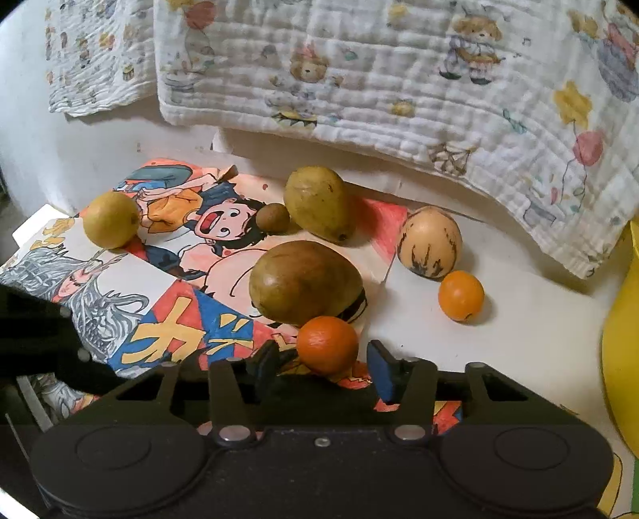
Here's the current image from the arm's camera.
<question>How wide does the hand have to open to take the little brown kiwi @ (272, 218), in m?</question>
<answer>0.031 m</answer>
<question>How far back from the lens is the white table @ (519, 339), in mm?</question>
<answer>183 mm</answer>
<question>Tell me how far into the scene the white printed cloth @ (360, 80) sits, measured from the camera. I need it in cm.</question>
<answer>18.4 cm</answer>
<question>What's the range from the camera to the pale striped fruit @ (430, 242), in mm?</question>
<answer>203 mm</answer>
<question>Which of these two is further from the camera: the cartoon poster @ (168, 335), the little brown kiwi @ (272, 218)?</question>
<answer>the little brown kiwi</answer>
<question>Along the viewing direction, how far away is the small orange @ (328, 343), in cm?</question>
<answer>15.0 cm</answer>
